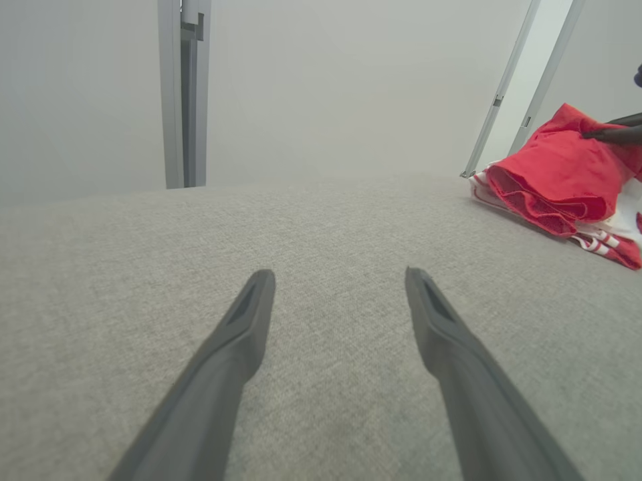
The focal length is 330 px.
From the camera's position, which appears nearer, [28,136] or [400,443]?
[400,443]

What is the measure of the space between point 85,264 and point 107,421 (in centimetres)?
8.3

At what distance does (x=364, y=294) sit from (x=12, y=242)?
6.63 inches

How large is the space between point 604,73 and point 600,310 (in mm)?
964

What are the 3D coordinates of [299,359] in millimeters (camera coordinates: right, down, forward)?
(-8, 44, 121)

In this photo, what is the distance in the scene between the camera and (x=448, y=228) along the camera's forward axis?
282 millimetres

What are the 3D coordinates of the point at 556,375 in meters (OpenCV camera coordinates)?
(0.107, 0.061, 0.137)

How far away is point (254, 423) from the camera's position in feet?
0.318

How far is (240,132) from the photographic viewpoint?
1.893 feet

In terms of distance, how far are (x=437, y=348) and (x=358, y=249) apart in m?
0.137

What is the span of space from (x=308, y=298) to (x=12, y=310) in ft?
0.363

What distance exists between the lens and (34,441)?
83mm

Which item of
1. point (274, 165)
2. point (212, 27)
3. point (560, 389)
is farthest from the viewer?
point (274, 165)

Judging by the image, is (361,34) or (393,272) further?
(361,34)

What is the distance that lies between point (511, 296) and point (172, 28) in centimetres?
50.4

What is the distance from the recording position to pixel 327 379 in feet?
0.376

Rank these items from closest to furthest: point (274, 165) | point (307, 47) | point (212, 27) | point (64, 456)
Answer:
point (64, 456)
point (212, 27)
point (307, 47)
point (274, 165)

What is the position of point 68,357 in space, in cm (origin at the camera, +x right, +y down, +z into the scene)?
(-8.1, 3.8, 10.7)

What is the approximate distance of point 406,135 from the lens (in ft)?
2.685

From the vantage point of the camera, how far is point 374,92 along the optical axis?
2.284 feet

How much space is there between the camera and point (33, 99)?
0.389 metres

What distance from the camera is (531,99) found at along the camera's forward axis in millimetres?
974

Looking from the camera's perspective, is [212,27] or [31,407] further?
[212,27]
